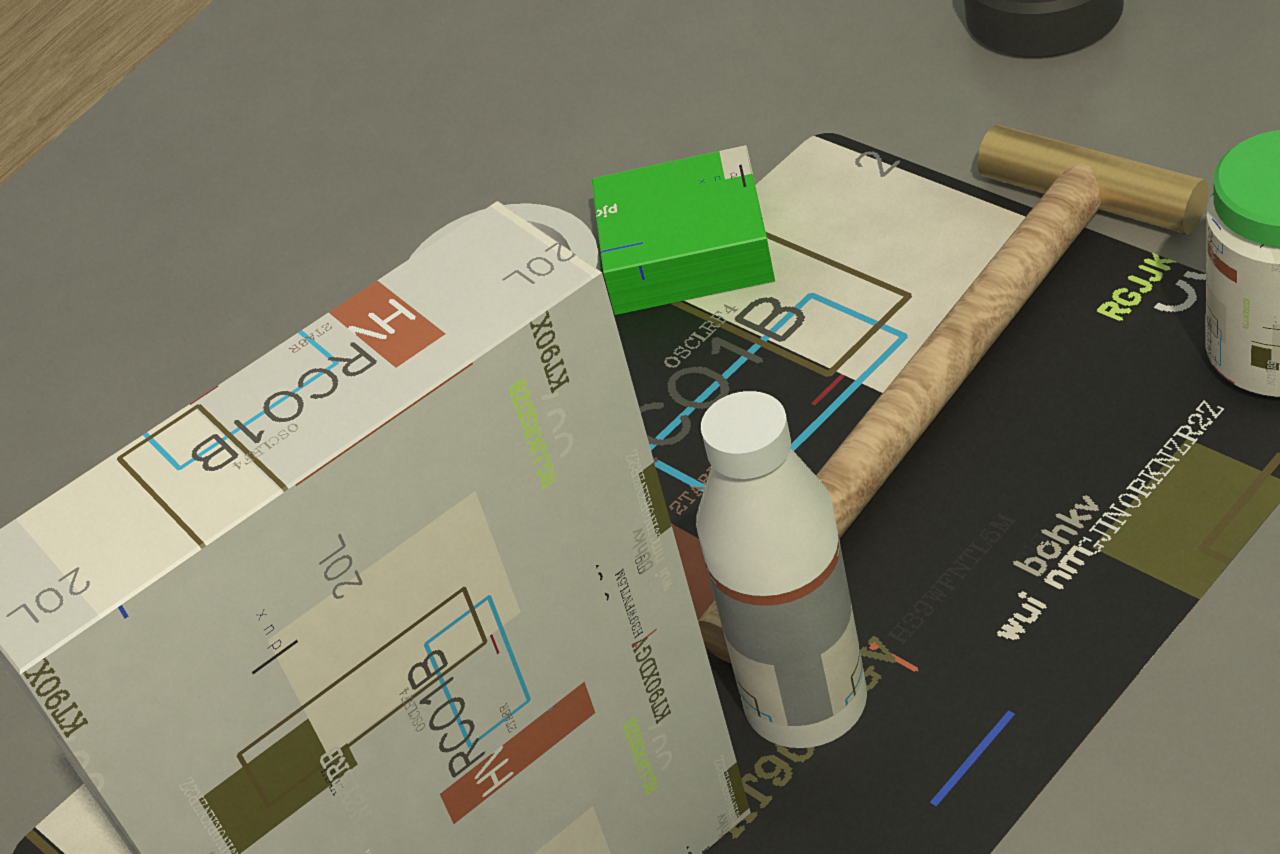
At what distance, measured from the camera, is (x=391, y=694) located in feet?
1.990

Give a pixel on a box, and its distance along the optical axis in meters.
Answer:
(681,230), 0.982 meters

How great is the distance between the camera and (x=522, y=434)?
58.8 centimetres

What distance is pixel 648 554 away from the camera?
655 mm

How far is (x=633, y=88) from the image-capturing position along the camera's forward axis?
1123 mm

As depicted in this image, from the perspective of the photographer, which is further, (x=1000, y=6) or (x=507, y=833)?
(x=1000, y=6)

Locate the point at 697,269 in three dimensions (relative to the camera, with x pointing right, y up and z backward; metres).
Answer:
(0.028, 0.077, -0.976)

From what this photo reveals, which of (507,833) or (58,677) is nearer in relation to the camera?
(58,677)

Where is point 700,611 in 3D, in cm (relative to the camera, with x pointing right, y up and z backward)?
(2.6, -7.9, -85.0)

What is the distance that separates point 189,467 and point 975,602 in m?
0.384

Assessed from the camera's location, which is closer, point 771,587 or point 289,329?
point 771,587

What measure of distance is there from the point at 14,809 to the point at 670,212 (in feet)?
1.361

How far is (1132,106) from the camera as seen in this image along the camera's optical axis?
3.373 feet

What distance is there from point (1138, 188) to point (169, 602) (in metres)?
0.574

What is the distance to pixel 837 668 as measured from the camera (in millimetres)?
765

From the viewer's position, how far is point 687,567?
2.850ft

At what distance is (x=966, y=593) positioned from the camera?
2.721 ft

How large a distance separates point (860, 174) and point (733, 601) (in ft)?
1.192
